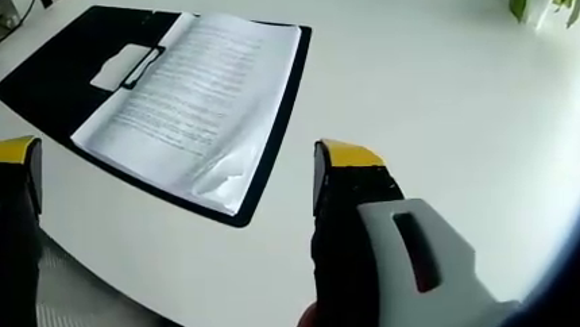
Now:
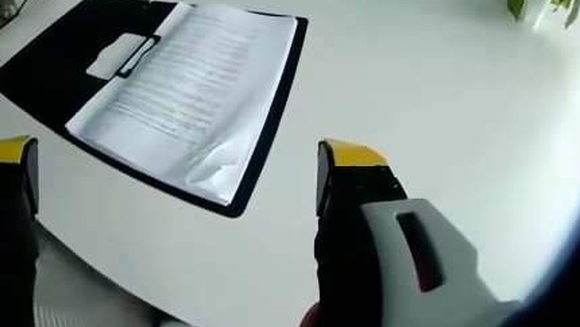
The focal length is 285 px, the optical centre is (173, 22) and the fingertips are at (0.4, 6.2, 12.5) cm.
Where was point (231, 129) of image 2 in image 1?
[236, 139]
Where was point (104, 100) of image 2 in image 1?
[109, 112]
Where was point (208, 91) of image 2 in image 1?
[213, 102]
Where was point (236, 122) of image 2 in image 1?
[241, 133]
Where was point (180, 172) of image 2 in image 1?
[186, 183]
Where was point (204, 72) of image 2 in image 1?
[208, 83]
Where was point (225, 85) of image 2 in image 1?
[230, 96]
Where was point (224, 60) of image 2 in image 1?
[229, 70]
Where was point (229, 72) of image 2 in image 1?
[234, 82]
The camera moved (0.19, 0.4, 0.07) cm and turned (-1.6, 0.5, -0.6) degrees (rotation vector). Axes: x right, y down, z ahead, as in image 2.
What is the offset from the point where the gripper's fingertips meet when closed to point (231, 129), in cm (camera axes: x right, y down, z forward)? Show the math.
In image 1: (236, 139)
Lens distortion: small
With the camera's turn undone = (236, 139) rotated by (1.6, -0.5, 0.6) degrees = (232, 130)
Shift in x = 232 - 231 = 1 px, too small to triangulate
Depth ≈ 27.4 cm
Right of the camera ≈ 5.9 cm
Down from the camera ≈ 11.0 cm
From the fingertips = (right, down, depth) - fingertips = (5.9, 11.0, 27.4) - (0.4, 6.2, 12.5) = (5.5, 4.8, 14.9) cm
Between the fingers? no
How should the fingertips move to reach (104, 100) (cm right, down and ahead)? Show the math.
In image 1: (109, 112)
Lens distortion: small
With the camera's turn undone = (109, 112) rotated by (1.6, -0.5, 0.6) degrees = (106, 103)
Shift in y = 103 - 100 = 3 px, too small to triangulate
Depth ≈ 34.9 cm
Right of the camera ≈ -8.8 cm
Down from the camera ≈ 10.1 cm
From the fingertips = (right, down, depth) - fingertips = (-8.8, 10.1, 34.9) - (0.4, 6.2, 12.5) = (-9.2, 3.9, 22.4) cm
Between the fingers? no
